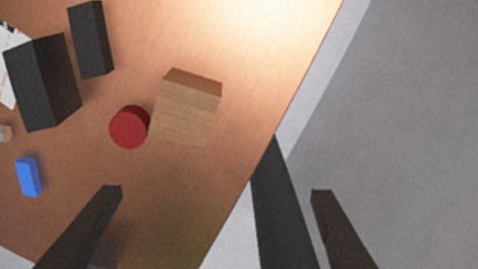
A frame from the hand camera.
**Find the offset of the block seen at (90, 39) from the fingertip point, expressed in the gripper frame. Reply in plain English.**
It's 0.119 m left, 0.048 m up and 0.148 m forward.

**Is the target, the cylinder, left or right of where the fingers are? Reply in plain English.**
It's left for the cylinder.

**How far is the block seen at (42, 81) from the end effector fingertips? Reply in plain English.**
0.190 m, roughly.

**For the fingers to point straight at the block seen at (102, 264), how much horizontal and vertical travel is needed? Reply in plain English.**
Shift 0.153 m left and 0.199 m down.

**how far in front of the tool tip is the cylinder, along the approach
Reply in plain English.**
Approximately 0.149 m.

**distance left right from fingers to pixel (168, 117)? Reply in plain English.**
Should be 0.047 m left.

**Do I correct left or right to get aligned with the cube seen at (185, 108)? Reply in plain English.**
The cube seen at (185, 108)? left.

